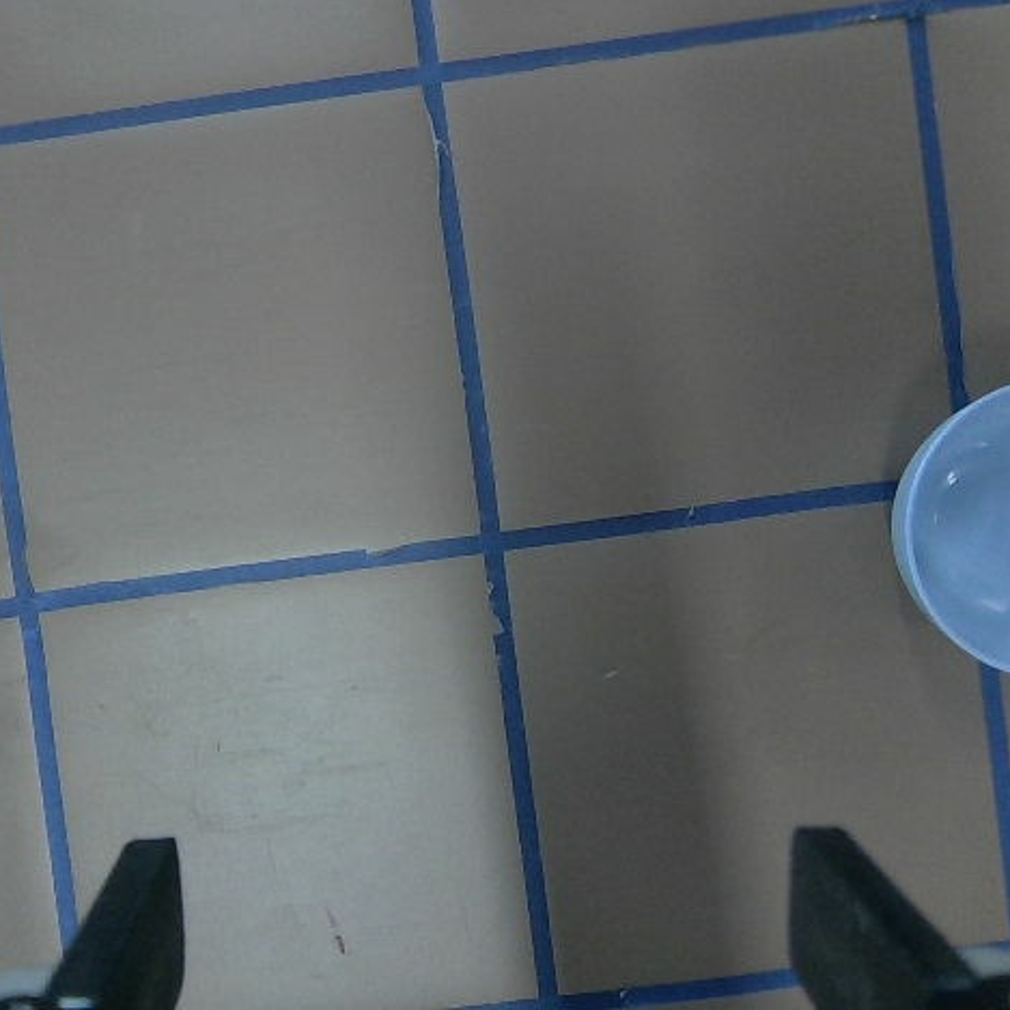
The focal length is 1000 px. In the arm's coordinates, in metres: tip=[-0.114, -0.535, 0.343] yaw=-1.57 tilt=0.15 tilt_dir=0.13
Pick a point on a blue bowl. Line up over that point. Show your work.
Blue bowl: pixel (991, 492)
Going straight down, the gripper lands at: (446, 633)
Offset right in the picture ≈ 0.270 m
Offset up in the picture ≈ 0.067 m
Picture right, in the arm's axes = (cos(yaw), sin(yaw)) = (cos(-1.57), sin(-1.57)) = (0.001, -1.000)
Picture up, in the arm's axes = (-sin(yaw), cos(yaw)) = (1.000, 0.001)
Move = offset right × picture right + offset up × picture up = 0.270 × (0.001, -1.000) + 0.067 × (1.000, 0.001) = (0.067, -0.270) m
Goal = tip + move = (-0.114, -0.535) + (0.067, -0.270) = (-0.047, -0.805) m
Distance to move = √(0.067² + (-0.270)²) = 0.278 m
Lined up to begin with (within 0.02 m)? 0.278 ≥ 0.02, so no
